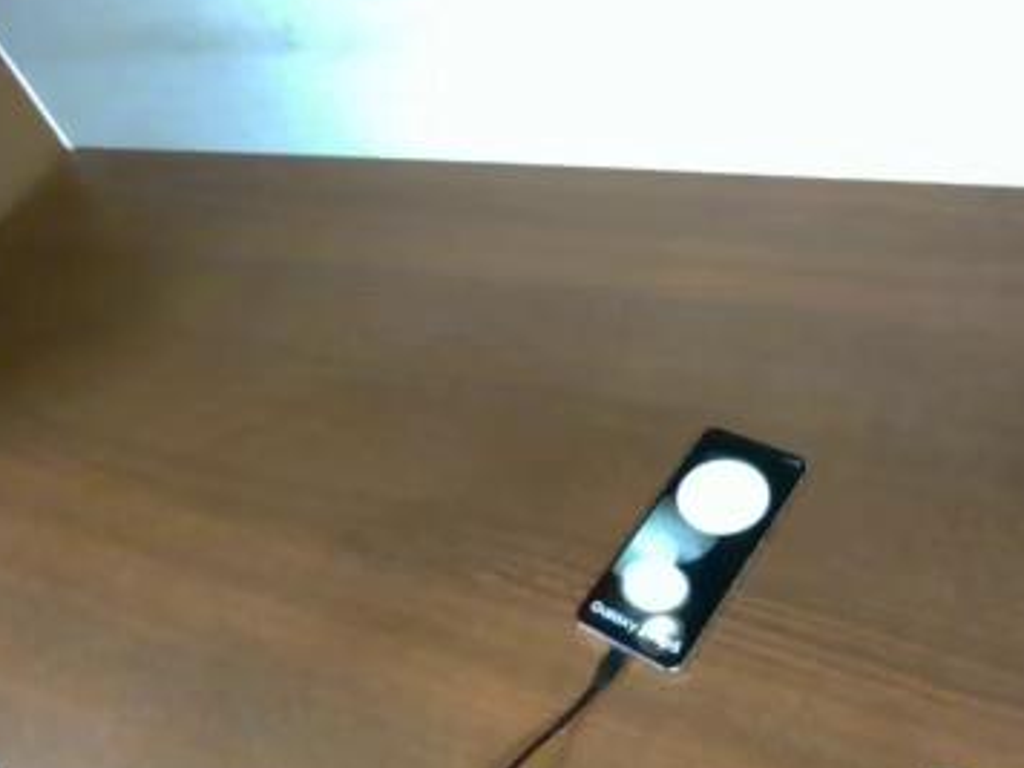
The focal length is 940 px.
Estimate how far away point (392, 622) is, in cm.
59.9
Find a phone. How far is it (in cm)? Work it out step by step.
Pixel: (680, 562)
Edges: (647, 515), (740, 573)
Size in the image = sqrt((740 - 647)**2 + (573 - 515)**2) = 110 px
Physical size ~ 6.7 cm
Distance = focal length * physical size / size in the image = 940 * 6.7 / 110 = 57.3 cm
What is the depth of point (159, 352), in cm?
84.2
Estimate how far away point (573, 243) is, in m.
0.778
